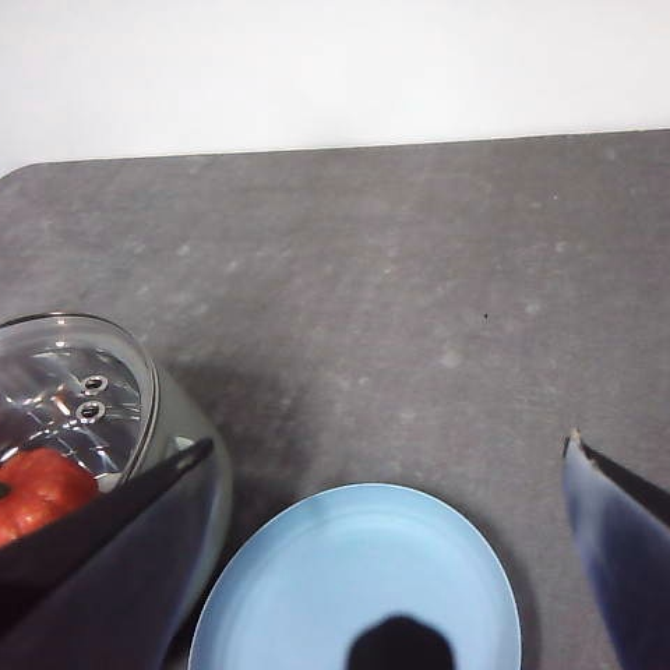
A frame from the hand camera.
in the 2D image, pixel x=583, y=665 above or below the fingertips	below
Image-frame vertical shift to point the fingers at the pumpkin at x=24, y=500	down
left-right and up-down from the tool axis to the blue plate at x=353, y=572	left 2.4 cm, down 22.8 cm
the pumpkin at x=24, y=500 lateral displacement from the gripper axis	left 22.3 cm
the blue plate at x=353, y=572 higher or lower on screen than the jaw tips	lower
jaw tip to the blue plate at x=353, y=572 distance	31.6 cm
